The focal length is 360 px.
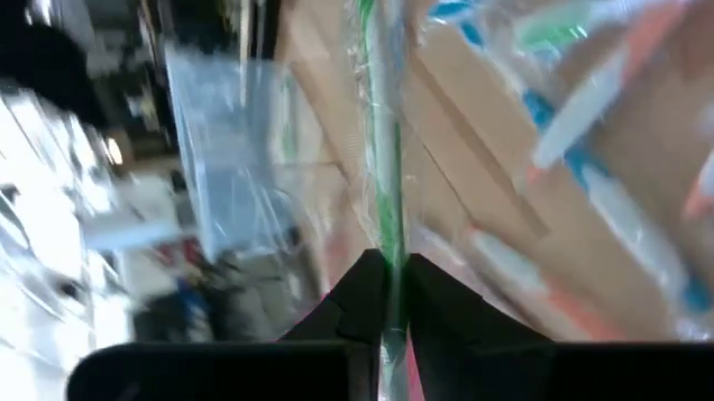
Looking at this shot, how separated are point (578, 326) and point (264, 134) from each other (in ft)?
1.241

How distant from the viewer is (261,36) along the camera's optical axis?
20.29 inches

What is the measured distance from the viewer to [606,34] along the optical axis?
0.144 m

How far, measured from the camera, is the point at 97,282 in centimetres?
362.5

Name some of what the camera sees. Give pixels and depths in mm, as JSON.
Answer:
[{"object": "green toothbrush", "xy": [388, 190], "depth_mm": 104}]

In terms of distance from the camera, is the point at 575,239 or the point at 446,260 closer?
the point at 575,239

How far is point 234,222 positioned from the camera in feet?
1.611

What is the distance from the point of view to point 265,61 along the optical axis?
538mm

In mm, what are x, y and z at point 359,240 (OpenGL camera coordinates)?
(3, -45, -409)

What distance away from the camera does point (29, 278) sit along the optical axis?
3408mm

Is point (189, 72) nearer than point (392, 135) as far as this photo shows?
No

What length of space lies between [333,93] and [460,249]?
224 mm

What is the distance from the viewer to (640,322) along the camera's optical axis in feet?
0.528

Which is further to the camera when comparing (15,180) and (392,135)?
(15,180)

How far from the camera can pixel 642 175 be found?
0.148 metres

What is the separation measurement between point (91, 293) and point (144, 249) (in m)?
0.617

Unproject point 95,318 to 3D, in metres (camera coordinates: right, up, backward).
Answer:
(-2.594, -1.171, -3.586)

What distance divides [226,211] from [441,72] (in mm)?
326
